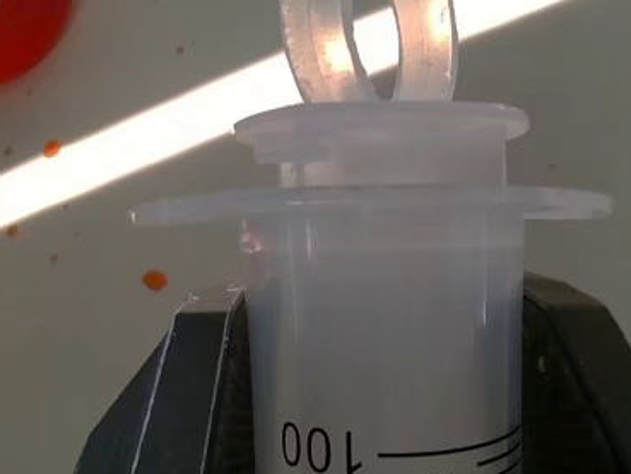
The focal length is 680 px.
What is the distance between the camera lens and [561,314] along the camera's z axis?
7.8 cm

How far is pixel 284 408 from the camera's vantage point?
79mm

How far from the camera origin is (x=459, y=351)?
0.076 metres

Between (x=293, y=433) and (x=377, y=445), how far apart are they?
0.010m

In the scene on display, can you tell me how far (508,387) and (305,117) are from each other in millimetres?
40

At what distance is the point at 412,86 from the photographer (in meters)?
0.085

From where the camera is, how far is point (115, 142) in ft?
0.741

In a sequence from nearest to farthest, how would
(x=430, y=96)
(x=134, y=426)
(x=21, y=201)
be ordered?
(x=134, y=426), (x=430, y=96), (x=21, y=201)

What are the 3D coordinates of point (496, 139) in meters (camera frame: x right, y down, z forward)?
(0.022, -0.012, 0.082)

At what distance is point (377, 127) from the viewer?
0.079 meters

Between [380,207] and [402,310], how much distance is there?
12mm

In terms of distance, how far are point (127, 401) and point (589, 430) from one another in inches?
1.81

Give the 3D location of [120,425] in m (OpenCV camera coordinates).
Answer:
(-0.019, 0.019, 0.065)

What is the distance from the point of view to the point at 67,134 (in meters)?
0.234

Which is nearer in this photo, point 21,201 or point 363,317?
point 363,317

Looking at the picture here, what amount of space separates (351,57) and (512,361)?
42 mm

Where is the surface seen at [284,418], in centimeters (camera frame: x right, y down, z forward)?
(-0.4, 2.1, 7.9)

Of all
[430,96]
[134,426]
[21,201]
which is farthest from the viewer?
[21,201]

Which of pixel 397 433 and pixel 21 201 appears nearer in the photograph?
pixel 397 433

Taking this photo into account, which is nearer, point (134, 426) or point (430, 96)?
point (134, 426)

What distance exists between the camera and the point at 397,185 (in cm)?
7.6

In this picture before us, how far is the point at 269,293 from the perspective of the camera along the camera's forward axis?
8.1 centimetres
